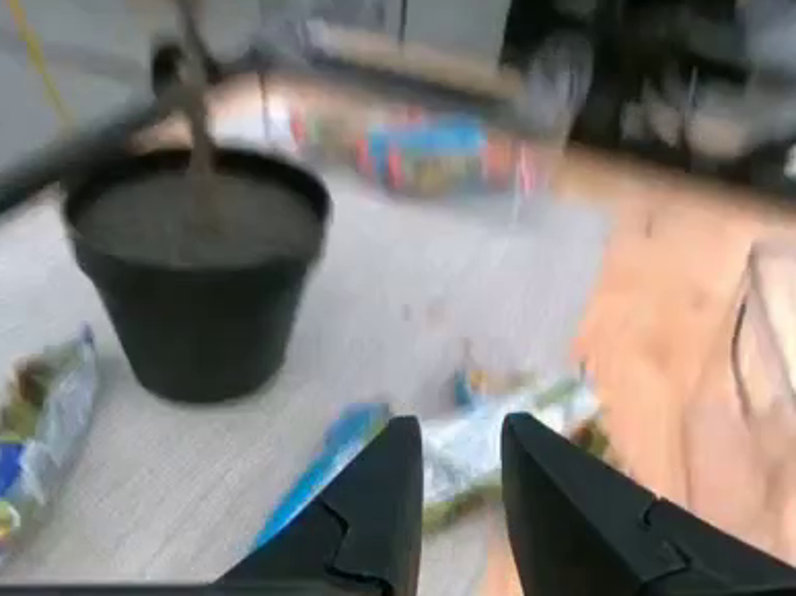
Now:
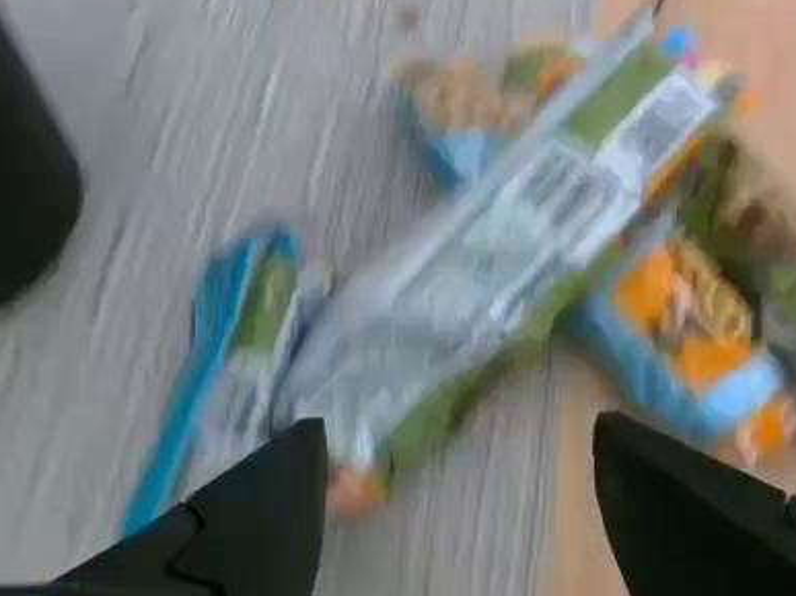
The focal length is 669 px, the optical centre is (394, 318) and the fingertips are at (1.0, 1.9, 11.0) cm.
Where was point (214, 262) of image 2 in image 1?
[347, 409]
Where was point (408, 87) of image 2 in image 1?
[462, 369]
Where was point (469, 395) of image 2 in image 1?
[458, 508]
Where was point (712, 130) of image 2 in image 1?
[593, 422]
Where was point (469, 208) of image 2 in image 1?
[479, 418]
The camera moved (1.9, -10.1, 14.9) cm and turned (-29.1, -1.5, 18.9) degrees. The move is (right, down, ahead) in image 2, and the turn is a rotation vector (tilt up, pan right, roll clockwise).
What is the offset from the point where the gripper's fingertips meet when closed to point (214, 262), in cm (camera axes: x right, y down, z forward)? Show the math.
Same point in image 1: (347, 409)
Lens distortion: small
Without the rotation = (347, 409) rotated by (29.1, 1.5, -18.9) degrees = (337, 72)
Parallax in y = 72 - 262 = -190 px
Pixels from centre = 72 - 318 = -246 px
Depth = (focal length * move down - pixels from centre * move ahead) / parallax = (669 * (-10.1) - (-246) * 14.9) / (-190) = (-6756.9 - (-3665.4)) / (-190) = -3091.5 / (-190) = 16.3 cm
Right of the camera = (x - centre x) * depth / focal length = (214 - 394) * 16.3 / 669 = -4.4 cm
Down from the camera = (y - centre y) * depth / focal length = (262 - 318) * 16.3 / 669 = -1.4 cm
From the fingertips = (right, down, depth) - fingertips = (-4.4, -1.4, 16.3) - (1.0, 1.9, 11.0) = (-5.4, -3.3, 5.3) cm
Between the fingers? no
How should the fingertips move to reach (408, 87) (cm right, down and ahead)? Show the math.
Same point in image 1: (462, 369)
Lens distortion: small
Without the rotation = (462, 369) rotated by (29.1, 1.5, -18.9) degrees = (441, -16)
Parallax in y = -16 - 87 = -103 px
Pixels from centre = -16 - 318 = -334 px
Depth = (focal length * move down - pixels from centre * move ahead) / parallax = (669 * (-10.1) - (-334) * 14.9) / (-103) = (-6756.9 - (-4976.6)) / (-103) = -1780.3 / (-103) = 17.3 cm
Right of the camera = (x - centre x) * depth / focal length = (408 - 394) * 17.3 / 669 = 0.4 cm
Down from the camera = (y - centre y) * depth / focal length = (87 - 318) * 17.3 / 669 = -6.0 cm
From the fingertips = (right, down, depth) - fingertips = (0.4, -6.0, 17.3) - (1.0, 1.9, 11.0) = (-0.6, -7.9, 6.3) cm
Between the fingers? no
